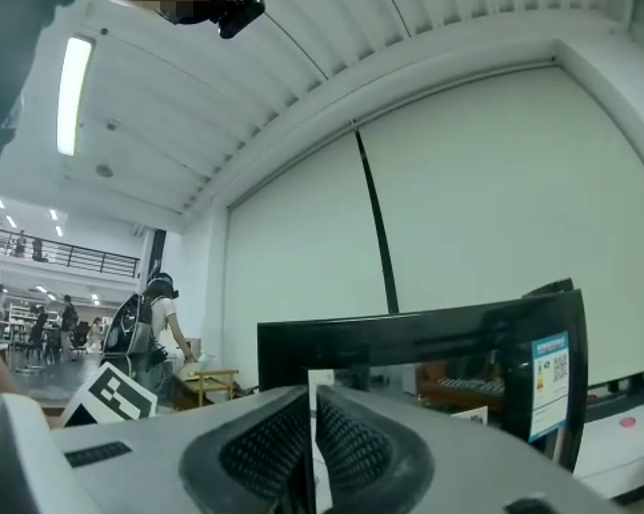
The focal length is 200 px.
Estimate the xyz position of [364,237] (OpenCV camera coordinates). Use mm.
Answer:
(260, -120, 1224)

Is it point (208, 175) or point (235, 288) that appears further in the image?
point (208, 175)

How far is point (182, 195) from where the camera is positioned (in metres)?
2.29

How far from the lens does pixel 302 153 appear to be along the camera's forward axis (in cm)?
174.8

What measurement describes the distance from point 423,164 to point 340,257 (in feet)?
2.56

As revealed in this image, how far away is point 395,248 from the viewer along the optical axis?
1.12m

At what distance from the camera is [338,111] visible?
56.08 inches

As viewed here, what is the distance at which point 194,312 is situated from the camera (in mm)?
1918

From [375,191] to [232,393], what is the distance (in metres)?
1.76

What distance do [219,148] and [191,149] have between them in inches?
11.62

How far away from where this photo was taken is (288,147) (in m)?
1.69

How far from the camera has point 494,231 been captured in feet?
2.74

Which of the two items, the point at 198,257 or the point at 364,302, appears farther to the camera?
the point at 198,257

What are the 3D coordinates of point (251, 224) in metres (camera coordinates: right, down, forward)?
(-0.706, -0.338, 1.965)

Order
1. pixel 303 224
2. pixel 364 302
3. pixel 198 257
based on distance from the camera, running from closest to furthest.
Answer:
pixel 364 302 → pixel 303 224 → pixel 198 257

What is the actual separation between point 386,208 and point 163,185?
8.346 ft

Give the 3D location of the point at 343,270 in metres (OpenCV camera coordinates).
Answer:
(0.133, 0.086, 1.248)

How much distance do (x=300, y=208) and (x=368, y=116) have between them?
2.992 ft

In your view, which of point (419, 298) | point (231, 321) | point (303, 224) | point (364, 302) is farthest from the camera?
point (231, 321)

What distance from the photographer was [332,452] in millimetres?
73

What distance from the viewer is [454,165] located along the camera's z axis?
1025mm

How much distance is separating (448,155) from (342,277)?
99.4cm

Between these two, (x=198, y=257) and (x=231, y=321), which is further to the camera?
(x=198, y=257)
